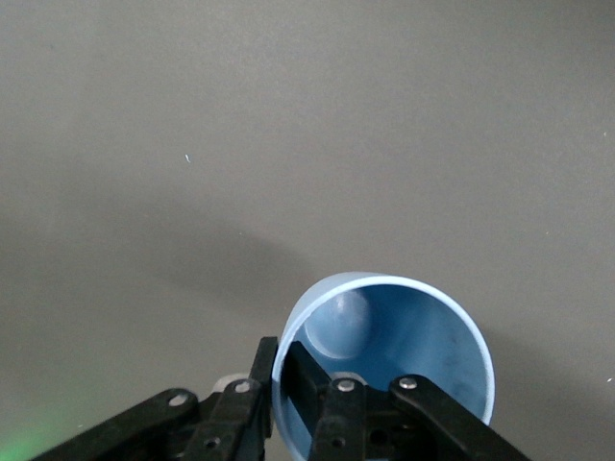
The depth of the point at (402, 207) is 33 centimeters.
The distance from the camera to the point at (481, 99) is 31 centimeters.
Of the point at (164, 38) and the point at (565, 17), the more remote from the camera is the point at (164, 38).
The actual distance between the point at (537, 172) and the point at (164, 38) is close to 36 centimeters.
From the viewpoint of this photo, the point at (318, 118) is 34 centimeters away.
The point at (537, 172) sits 31 centimeters from the camera.
